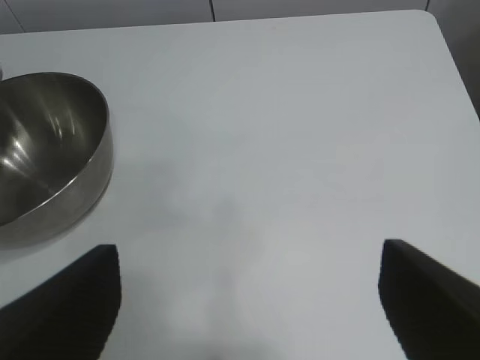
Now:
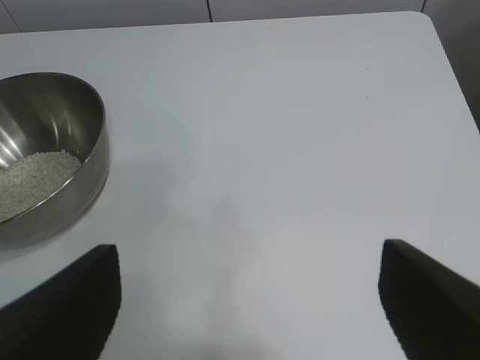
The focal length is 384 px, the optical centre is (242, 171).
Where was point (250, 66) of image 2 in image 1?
[253, 65]
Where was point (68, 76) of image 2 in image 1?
[72, 77]
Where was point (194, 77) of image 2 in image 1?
[197, 77]
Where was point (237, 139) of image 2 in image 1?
[240, 139]
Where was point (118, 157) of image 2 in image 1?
[122, 156]
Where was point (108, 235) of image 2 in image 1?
[111, 234]
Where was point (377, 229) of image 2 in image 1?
[380, 228]
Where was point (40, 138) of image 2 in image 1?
[44, 138]
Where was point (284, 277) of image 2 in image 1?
[287, 276]
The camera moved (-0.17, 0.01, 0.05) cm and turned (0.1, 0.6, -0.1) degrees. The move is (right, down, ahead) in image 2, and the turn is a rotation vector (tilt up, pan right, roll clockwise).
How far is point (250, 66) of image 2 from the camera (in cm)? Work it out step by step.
Same point in image 1: (253, 65)
Lens distortion: small
Without the rotation = (253, 65) rotated by (-0.1, -0.6, 0.1) degrees = (249, 66)
Shift in x = 249 - 250 = -1 px, too small to triangulate
Depth ≈ 55.8 cm
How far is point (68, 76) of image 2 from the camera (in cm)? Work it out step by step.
Same point in image 1: (72, 77)
Lens distortion: small
Without the rotation = (72, 77) rotated by (-0.1, -0.6, 0.1) degrees = (67, 77)
Shift in x = 67 - 68 = -1 px, too small to triangulate
Depth ≈ 42.2 cm
